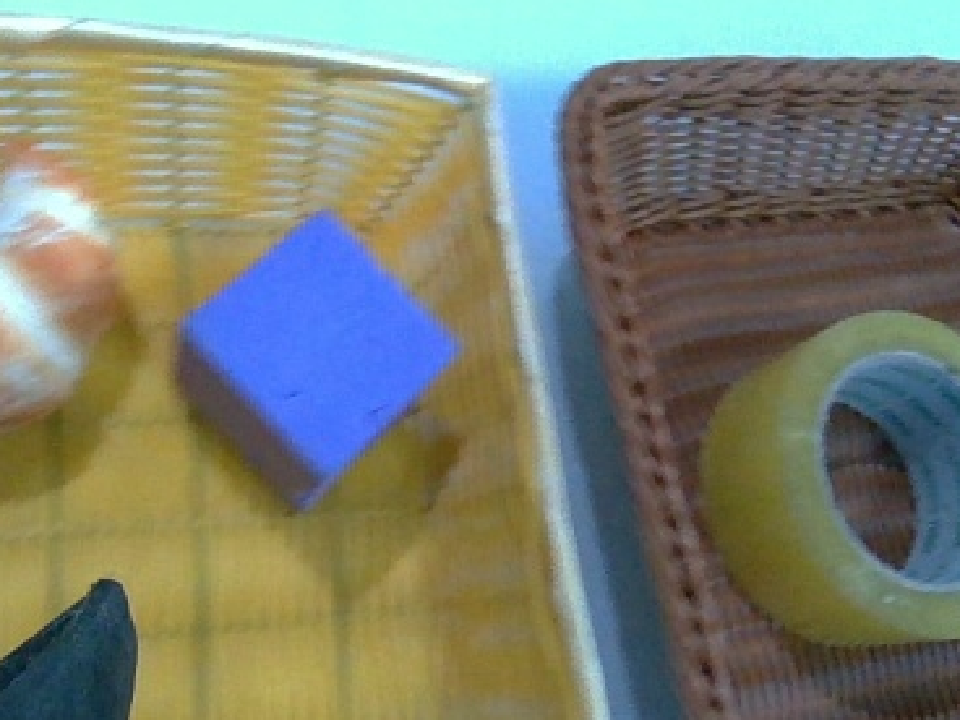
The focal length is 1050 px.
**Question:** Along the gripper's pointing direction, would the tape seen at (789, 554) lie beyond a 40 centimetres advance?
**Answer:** no

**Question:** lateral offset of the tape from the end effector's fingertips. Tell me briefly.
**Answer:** Should be 9.9 centimetres to the right.

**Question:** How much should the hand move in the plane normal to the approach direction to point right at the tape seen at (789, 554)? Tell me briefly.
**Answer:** Go 9.9 centimetres to the right and 13.4 centimetres down.

